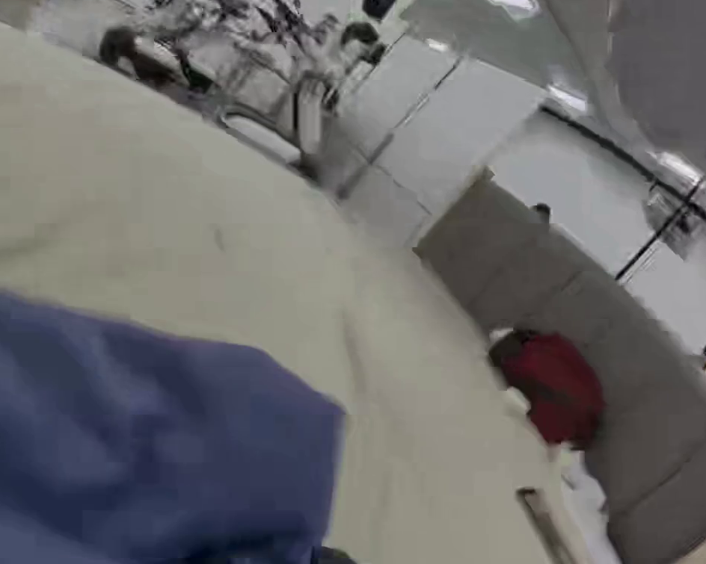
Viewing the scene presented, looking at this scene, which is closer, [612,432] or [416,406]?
[416,406]

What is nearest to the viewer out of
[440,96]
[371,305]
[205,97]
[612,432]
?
[371,305]

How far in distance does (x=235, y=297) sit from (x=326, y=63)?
2368 mm

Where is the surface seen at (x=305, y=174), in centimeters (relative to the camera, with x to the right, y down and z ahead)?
(-27.7, -67.6, 261.0)

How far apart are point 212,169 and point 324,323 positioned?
32.3cm

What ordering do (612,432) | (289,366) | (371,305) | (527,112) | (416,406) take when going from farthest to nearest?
1. (527,112)
2. (612,432)
3. (371,305)
4. (416,406)
5. (289,366)

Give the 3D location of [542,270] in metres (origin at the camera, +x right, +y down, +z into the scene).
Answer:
(0.487, -0.046, 1.044)

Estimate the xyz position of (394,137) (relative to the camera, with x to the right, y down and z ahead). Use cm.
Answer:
(37.5, -122.4, 352.3)

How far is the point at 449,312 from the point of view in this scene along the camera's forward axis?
3.177 feet

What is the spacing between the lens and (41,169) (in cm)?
27.6

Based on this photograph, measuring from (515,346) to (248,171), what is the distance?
64.5 cm

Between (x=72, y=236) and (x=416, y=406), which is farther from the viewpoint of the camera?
(x=416, y=406)

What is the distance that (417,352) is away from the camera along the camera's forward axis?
1.861 ft

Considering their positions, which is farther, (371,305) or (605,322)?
(605,322)

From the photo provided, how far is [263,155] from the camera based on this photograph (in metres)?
1.004

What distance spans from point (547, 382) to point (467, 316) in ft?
1.165

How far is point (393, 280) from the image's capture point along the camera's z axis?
0.812 meters

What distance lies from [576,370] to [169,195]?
0.798 meters

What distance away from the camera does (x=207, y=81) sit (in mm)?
4302

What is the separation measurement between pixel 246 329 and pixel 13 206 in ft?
0.614

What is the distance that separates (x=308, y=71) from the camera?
7.929 ft

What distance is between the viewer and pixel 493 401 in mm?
665

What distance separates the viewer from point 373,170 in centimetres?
356.0
